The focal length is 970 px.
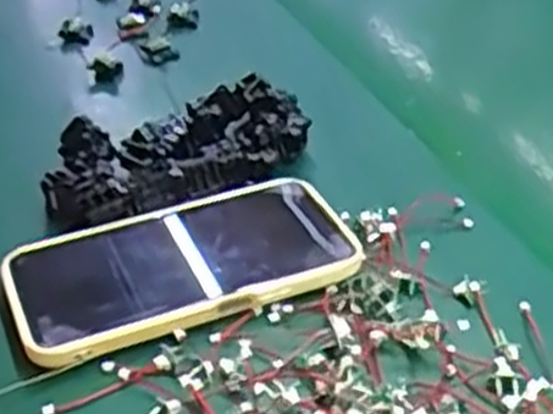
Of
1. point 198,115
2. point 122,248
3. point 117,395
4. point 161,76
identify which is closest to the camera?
point 117,395

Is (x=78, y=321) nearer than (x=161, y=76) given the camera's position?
Yes

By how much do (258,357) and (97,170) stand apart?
150 mm

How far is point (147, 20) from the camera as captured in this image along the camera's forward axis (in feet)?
2.317

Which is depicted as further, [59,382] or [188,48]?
[188,48]

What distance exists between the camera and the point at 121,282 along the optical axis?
457mm

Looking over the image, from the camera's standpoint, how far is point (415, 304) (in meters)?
0.467

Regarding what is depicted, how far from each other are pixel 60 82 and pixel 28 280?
0.732 ft

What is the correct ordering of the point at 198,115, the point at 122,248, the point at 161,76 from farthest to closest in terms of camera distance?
the point at 161,76 > the point at 198,115 > the point at 122,248

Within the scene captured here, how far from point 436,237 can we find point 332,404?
136mm

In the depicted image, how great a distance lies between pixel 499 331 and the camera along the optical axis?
448 millimetres

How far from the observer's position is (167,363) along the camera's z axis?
433mm

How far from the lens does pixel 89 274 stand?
0.464m

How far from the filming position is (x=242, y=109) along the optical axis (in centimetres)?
59.2

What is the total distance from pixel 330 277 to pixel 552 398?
0.376ft

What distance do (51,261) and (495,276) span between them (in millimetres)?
219

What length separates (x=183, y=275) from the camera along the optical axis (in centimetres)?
46.4

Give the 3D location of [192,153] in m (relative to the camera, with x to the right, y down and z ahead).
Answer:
(-0.047, -0.030, 0.537)

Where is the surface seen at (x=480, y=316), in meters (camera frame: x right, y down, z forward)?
(0.095, 0.051, 0.459)

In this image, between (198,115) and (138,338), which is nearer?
(138,338)

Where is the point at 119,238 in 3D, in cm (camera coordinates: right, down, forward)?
(-8.0, 1.6, 48.8)

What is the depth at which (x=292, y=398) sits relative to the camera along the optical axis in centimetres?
41.4

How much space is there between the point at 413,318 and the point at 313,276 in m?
0.051
